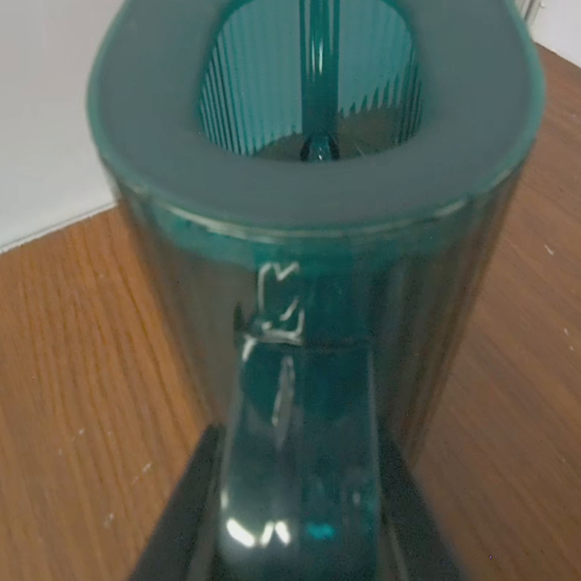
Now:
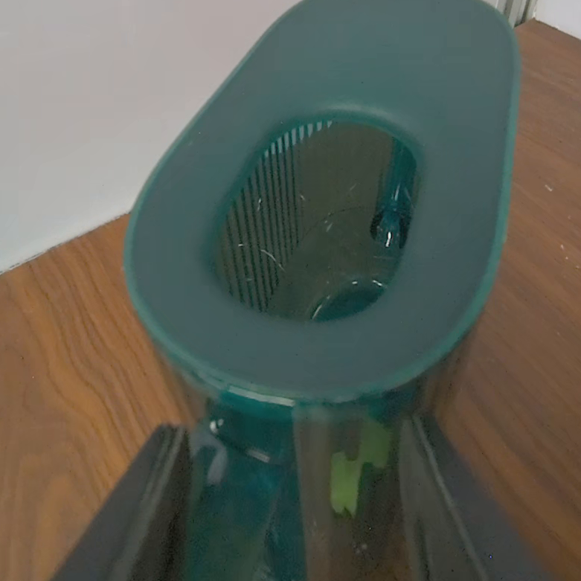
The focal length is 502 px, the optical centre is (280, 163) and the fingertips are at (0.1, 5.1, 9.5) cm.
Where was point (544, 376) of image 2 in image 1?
[545, 525]
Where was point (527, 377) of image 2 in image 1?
[523, 525]
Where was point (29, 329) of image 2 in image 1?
out of view
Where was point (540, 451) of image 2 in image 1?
out of view
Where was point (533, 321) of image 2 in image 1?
[531, 437]
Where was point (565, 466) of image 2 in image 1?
out of view
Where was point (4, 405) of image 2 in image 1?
out of view
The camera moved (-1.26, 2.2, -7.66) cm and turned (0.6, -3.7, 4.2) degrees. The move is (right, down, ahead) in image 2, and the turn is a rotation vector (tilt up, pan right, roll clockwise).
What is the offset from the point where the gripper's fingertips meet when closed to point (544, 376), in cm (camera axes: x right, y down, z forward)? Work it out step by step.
Match in image 1: (545, 525)
Lens distortion: small
Without the rotation = (545, 525) rotated by (-0.6, 3.7, -4.2) degrees = (618, 525)
Shift in y = 525 - 376 = 149 px
Pixels from centre = 525 - 163 = 362 px
Depth = (focal length * move down - pixels from centre * move ahead) / shift = (502 * 2.2 - 362 * (-7.66)) / 149 = (1104.4 - (-2772.92)) / 149 = 3877.32 / 149 = 26.0 cm
Right of the camera ~ 13.6 cm
Down from the camera ~ 10.3 cm
From the fingertips = (right, down, depth) - fingertips = (13.6, 10.3, 26.0) - (0.1, 5.1, 9.5) = (13.5, 5.2, 16.5) cm
Would closing now pinch that exact spot? no
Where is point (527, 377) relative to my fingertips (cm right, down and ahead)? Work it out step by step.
Match in image 1: (523, 525)
Lens distortion: small
Without the rotation = (523, 525) rotated by (-0.6, 3.7, -4.2) degrees = (594, 526)
Shift in y = 526 - 377 = 149 px
Pixels from centre = 526 - 163 = 363 px
Depth = (focal length * move down - pixels from centre * move ahead) / shift = (502 * 2.2 - 363 * (-7.66)) / 149 = (1104.4 - (-2780.58)) / 149 = 3884.98 / 149 = 26.1 cm
Right of the camera ~ 12.8 cm
Down from the camera ~ 10.3 cm
From the fingertips = (right, down, depth) - fingertips = (12.8, 10.3, 26.1) - (0.1, 5.1, 9.5) = (12.7, 5.2, 16.6) cm
Would closing now pinch that exact spot? no
